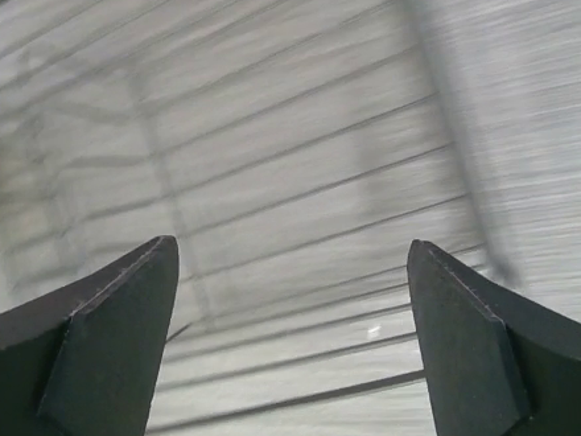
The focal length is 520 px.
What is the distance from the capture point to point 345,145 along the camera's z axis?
338 millimetres

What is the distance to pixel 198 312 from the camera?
1.293 ft

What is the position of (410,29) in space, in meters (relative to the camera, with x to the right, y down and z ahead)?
(0.074, -0.117, 0.313)

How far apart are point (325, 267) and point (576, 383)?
0.294 meters

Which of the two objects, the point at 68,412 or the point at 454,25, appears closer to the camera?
the point at 68,412

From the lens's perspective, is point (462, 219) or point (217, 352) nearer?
point (462, 219)

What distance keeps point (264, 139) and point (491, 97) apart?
0.149m

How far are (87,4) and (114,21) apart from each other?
0.095 feet

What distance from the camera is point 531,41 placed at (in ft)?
0.954

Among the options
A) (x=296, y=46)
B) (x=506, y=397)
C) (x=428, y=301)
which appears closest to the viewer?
(x=506, y=397)

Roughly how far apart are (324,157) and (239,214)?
75mm

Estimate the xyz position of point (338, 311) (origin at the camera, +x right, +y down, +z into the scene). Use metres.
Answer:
(0.033, 0.063, 0.355)

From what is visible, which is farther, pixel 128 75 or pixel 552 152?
pixel 128 75

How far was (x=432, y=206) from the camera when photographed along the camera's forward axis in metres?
0.323

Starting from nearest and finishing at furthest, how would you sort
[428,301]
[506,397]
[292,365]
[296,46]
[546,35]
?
1. [506,397]
2. [428,301]
3. [546,35]
4. [296,46]
5. [292,365]

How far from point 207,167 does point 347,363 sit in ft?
0.556

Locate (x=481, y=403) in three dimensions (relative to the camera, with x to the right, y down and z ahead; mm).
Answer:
(34, 33, 92)

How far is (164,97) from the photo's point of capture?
380 mm

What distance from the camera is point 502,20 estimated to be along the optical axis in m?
0.294

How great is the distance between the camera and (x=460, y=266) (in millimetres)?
119

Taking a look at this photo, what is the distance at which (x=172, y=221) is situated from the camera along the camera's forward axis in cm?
39.1

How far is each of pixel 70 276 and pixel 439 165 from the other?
1.011 feet

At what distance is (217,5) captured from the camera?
356 millimetres
